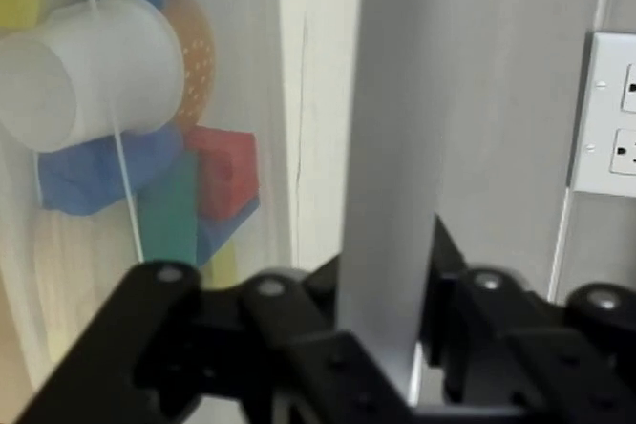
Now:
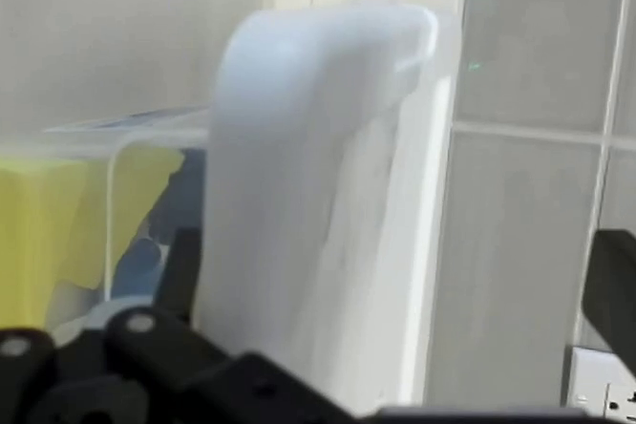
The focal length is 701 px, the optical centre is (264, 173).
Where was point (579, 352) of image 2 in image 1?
[600, 37]
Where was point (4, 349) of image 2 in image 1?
on the gripper
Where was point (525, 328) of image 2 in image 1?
[544, 20]
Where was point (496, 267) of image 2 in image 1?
out of view
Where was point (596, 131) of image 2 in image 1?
out of view
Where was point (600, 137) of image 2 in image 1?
out of view
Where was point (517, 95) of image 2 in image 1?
out of view
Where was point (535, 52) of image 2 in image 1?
out of view
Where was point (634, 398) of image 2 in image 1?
out of view
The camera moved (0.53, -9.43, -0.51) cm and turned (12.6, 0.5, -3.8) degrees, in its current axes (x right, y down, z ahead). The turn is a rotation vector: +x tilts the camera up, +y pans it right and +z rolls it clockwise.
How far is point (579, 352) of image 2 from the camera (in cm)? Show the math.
In image 1: (600, 37)
Lens distortion: small
Without the rotation = (600, 37) rotated by (-12.6, -0.5, 3.8) degrees = (591, 215)
Parallax in y = 215 - 352 = -137 px
Pixels from centre = 215 - 173 = 42 px
Depth = (focal length · move down - pixels from centre · move ahead) / parallax = (701 · (-9.43) - 42 · (-0.51)) / (-137) = (-6610.43 - (-21.42)) / (-137) = -6589.01 / (-137) = 48.1 cm
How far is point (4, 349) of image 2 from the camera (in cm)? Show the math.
In image 1: it moves with the camera, so can't triangulate
Estimated depth ≈ 10.5 cm
